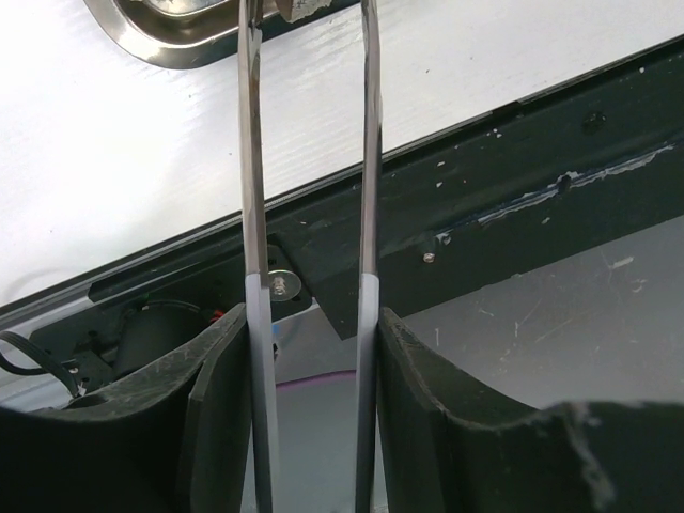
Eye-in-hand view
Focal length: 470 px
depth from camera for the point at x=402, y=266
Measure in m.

0.334 metres, roughly.

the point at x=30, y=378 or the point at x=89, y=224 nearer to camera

That's the point at x=89, y=224.

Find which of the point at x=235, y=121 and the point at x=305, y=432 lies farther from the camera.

The point at x=305, y=432 is deeper.

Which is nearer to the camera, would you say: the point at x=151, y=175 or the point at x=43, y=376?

Pretty sure it's the point at x=151, y=175.

